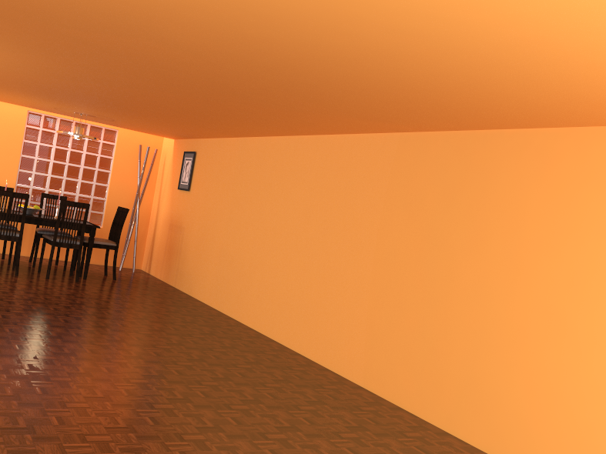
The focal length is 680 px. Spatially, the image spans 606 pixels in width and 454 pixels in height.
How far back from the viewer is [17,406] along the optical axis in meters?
3.00

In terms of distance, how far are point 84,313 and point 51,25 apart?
109 inches

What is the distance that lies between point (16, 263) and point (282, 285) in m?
2.78

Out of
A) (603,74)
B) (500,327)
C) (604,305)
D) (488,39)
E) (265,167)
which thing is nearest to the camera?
(488,39)

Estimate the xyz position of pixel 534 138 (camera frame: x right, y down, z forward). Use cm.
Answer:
(121, -46, 359)

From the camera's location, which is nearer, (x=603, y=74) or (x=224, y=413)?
(x=603, y=74)

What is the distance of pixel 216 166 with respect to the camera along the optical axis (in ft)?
23.6

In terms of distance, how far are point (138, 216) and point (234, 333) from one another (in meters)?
3.39

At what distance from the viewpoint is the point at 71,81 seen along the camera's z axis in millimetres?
4890

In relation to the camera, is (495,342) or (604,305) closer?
(604,305)

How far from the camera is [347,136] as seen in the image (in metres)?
5.12

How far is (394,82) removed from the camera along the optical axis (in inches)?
122

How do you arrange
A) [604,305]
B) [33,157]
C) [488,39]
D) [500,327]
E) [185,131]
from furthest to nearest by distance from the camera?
[33,157] > [185,131] > [500,327] > [604,305] > [488,39]

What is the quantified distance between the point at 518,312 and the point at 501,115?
1.00 metres

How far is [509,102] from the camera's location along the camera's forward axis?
122 inches

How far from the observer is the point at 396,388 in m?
4.23

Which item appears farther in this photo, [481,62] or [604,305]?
[604,305]

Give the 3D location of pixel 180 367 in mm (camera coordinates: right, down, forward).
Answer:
(-755, 867, 4193)

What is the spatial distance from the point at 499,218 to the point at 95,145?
6.06 meters

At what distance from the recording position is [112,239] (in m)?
7.64

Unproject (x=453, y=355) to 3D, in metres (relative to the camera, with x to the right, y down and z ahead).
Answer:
(0.85, 0.73, 3.85)

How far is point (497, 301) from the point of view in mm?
3634

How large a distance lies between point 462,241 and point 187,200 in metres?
4.49
